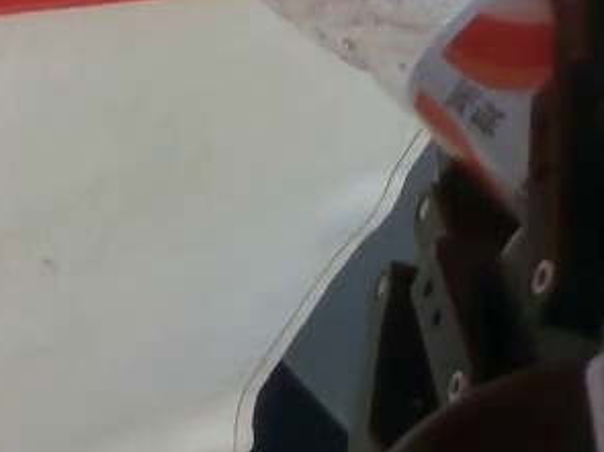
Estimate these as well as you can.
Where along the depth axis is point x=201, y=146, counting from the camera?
554 mm, roughly.
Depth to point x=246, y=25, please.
Its depth is about 508 mm.
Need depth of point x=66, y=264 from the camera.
Around 545 mm.
